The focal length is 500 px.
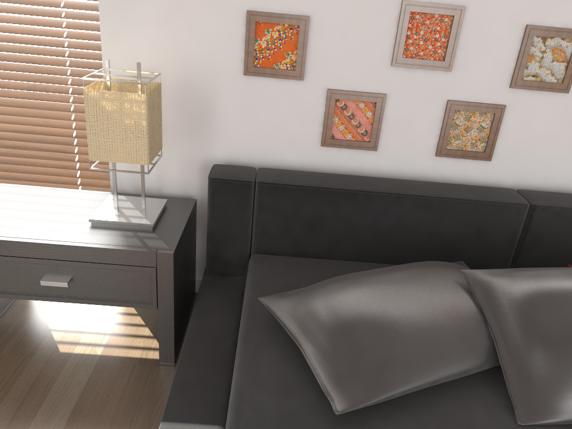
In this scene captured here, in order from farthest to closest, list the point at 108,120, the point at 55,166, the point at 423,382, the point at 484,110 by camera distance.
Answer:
the point at 55,166
the point at 484,110
the point at 108,120
the point at 423,382

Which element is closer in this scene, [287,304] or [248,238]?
[287,304]

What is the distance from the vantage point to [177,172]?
1.80 meters

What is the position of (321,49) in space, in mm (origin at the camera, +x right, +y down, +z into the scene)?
(116, -539, 1617)

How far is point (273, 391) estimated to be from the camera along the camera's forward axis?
3.73 feet

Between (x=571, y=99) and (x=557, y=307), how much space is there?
2.75 feet

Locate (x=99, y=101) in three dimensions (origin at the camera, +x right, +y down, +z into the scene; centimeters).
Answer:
(-52, -32, 139)

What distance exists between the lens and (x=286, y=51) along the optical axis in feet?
5.31

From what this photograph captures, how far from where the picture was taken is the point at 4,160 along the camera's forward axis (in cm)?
207

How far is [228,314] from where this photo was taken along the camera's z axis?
5.19 feet

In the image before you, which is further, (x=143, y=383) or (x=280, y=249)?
(x=280, y=249)

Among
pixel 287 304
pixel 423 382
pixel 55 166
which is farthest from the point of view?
pixel 55 166

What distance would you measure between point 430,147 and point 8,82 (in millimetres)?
1644

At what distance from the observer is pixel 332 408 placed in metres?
1.06

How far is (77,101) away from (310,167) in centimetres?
97

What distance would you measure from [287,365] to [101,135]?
835 millimetres

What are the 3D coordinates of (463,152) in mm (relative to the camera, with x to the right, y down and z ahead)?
(627, -220, 1752)

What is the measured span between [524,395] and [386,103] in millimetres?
989

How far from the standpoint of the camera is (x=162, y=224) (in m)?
1.59

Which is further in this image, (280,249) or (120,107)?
(280,249)

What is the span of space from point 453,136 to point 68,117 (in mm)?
1490

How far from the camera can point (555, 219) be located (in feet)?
5.46

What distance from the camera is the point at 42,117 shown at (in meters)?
1.99
